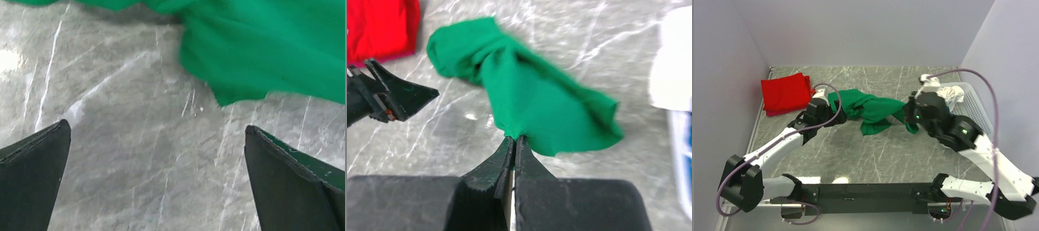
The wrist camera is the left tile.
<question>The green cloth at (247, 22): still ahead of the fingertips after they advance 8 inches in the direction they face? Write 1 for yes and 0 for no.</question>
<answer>0</answer>
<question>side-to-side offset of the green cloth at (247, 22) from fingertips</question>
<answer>Looks like 63 millimeters to the right.</answer>
